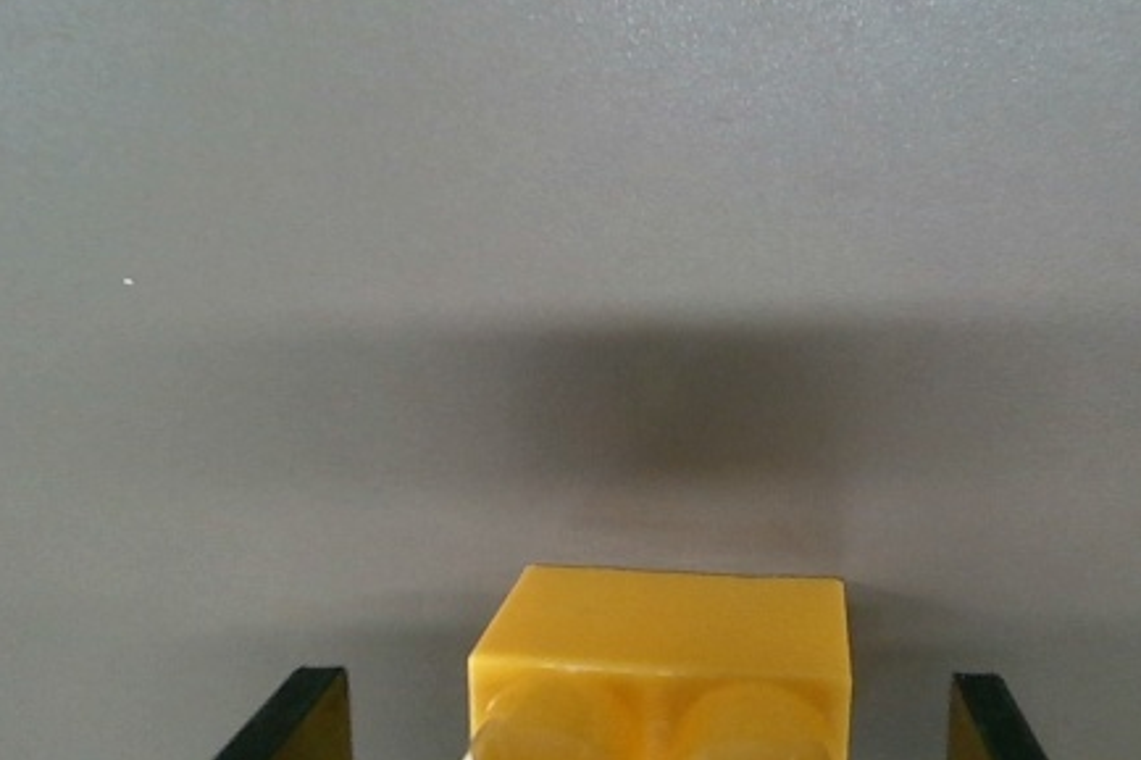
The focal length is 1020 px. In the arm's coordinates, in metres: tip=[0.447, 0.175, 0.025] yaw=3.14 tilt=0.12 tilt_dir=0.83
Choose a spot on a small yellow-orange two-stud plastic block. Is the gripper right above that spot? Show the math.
Small yellow-orange two-stud plastic block: pixel (671, 706)
Going straight down, the gripper lands at: (654, 696)
Error right in the image ≈ 0.004 m
Error up in the image ≈ 0.000 m
Image right, in the arm's axes = (cos(yaw), sin(yaw)) = (cos(3.14), sin(3.14)) = (-1.000, 0.002)
Image up, in the arm's axes = (-sin(yaw), cos(yaw)) = (-0.002, -1.000)
Move = error right * image right + error up * image up = 0.004 * (-1.000, 0.002) + 0.000 * (-0.002, -1.000) = (-0.004, 0.000) m
Target = tip + move = (0.447, 0.175) + (-0.004, 0.000) = (0.443, 0.175) m
Distance to move = sqrt((-0.004)^2 + 0.000^2) = 0.004 m
Lined up (within 0.02 m)? 0.004 < 0.02, so yes
